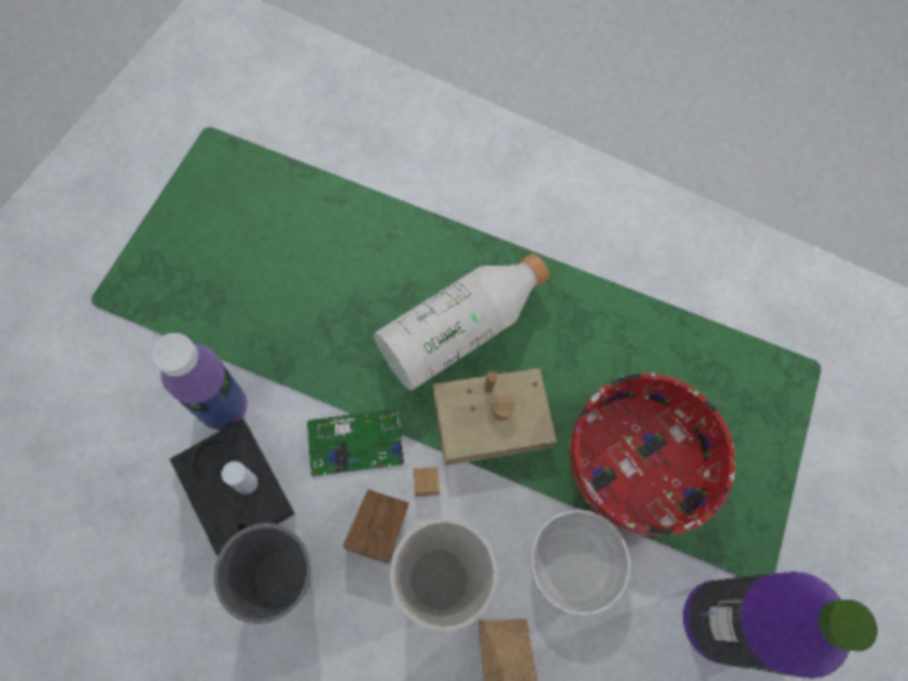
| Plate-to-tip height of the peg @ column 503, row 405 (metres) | 0.017 |
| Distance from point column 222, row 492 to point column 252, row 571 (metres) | 0.073 |
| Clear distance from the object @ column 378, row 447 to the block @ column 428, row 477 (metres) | 0.012 |
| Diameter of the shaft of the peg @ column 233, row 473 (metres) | 0.019 |
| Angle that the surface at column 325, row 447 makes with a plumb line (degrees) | 90 |
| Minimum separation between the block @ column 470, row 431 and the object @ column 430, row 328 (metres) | 0.007 |
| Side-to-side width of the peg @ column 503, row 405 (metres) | 0.020 |
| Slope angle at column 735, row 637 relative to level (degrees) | 90 |
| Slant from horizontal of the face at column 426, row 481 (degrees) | 1 |
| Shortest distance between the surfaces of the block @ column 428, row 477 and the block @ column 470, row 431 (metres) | 0.008 |
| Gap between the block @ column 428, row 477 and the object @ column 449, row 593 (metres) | 0.043 |
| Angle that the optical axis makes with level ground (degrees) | 69 |
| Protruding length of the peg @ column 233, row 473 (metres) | 0.049 |
